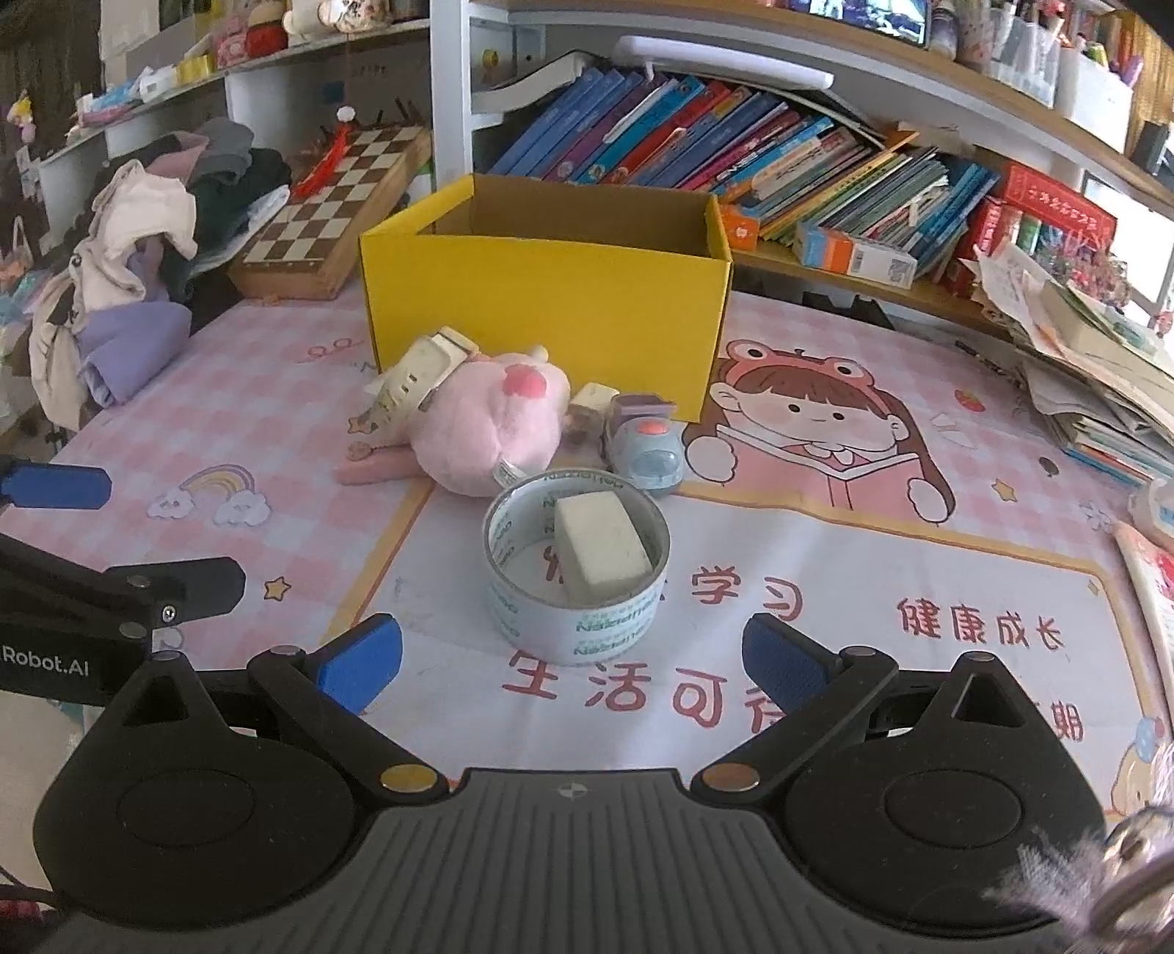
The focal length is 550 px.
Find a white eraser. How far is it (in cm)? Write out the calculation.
Pixel: (602, 547)
Endpoints: (558, 556), (639, 538)
Size in pixels = sqrt((639 - 558)^2 + (556 - 538)^2) = 83 px
Real size: about 3.7 cm
Distance from the camera = focal length * real size / size in pixels = 550 * 3.7 / 83 = 24.5 cm
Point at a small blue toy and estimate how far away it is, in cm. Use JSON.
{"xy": [646, 448], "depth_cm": 29.0}
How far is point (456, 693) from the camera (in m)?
0.221
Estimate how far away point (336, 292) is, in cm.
51.2
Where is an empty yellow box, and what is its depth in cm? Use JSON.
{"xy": [547, 309], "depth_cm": 32.2}
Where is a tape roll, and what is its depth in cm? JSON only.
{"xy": [575, 627], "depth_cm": 21.2}
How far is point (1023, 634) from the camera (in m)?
0.238
